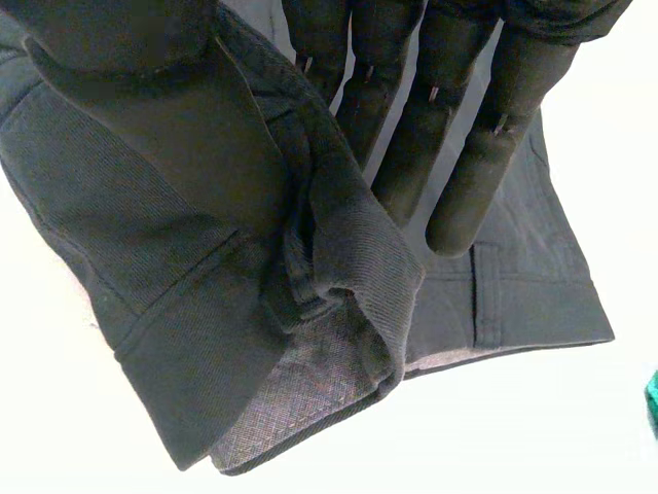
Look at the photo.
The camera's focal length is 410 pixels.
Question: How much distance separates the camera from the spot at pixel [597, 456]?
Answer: roughly 10.0 in

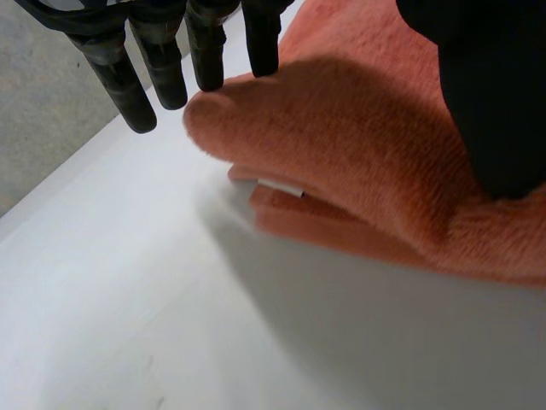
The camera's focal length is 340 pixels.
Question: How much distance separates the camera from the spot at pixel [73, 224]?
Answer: roughly 14.2 in

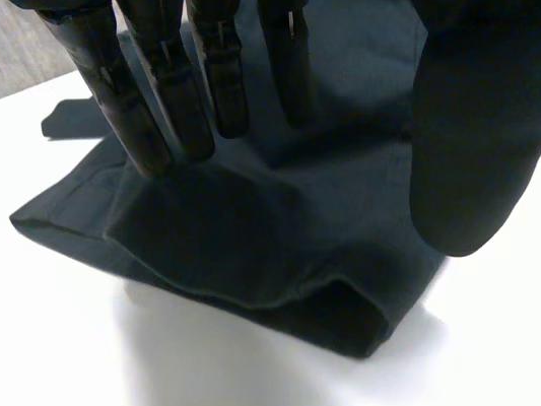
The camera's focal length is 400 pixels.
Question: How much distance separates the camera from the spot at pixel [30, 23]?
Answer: roughly 25.4 in

